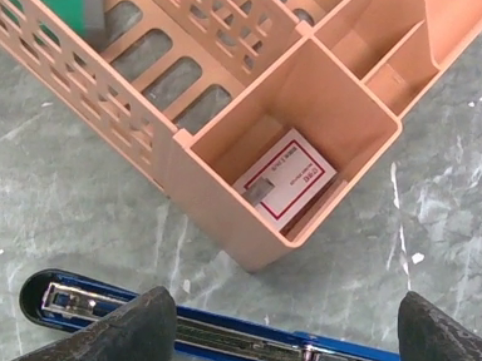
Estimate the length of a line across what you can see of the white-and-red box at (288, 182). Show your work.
Physical span ~ 3.7 cm
Edge pixels: (262, 155), (308, 202)
Span in pixels = sqrt((308 - 262)**2 + (202 - 155)**2) = 66 px
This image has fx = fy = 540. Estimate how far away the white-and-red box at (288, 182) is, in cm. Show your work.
Depth = focal length * physical span / span in pixels = 540 * 3.7 / 66 = 30.3 cm
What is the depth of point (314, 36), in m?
0.25
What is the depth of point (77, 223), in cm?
28.9
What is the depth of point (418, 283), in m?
0.34
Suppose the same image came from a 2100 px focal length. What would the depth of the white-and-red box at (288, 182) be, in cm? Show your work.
Depth = focal length * physical span / span in pixels = 2100 * 3.7 / 66 = 117.7 cm
